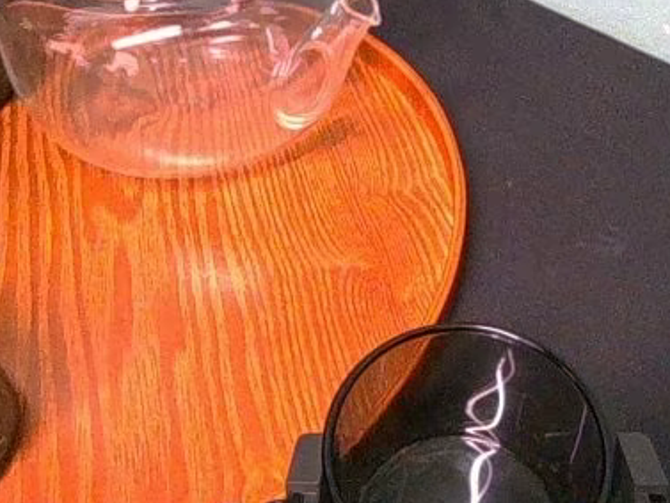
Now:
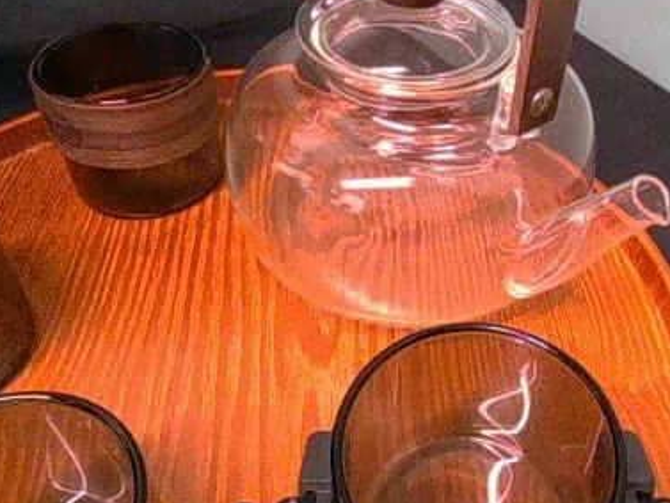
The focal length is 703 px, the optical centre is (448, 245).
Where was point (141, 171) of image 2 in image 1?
out of view
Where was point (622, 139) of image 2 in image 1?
[401, 5]
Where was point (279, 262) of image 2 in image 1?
[71, 137]
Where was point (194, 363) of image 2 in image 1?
[7, 240]
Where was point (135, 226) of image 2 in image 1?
out of view
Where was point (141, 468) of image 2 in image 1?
out of view
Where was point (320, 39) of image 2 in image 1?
out of view
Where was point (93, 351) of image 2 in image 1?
out of view
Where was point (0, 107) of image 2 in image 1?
out of view
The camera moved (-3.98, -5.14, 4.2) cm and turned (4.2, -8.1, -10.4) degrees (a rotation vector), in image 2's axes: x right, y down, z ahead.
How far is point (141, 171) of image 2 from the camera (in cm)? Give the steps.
In image 1: out of view, so can't triangulate
Depth by eye ≈ 28.6 cm
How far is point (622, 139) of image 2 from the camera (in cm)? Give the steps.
In image 1: (401, 5)
Lens distortion: small
With the camera's turn undone = (401, 5) rotated by (-4.2, 8.1, 10.4) degrees = (539, 65)
Shift in x = 539 - 622 = -83 px
Pixels from centre = 539 - 448 = 91 px
Depth = (focal length · move right - pixels from centre · move ahead) / shift = (703 · (-3.98) - 91 · 4.2) / (-83) = (-2797.94 - 382.2) / (-83) = -3180.14 / (-83) = 38.3 cm
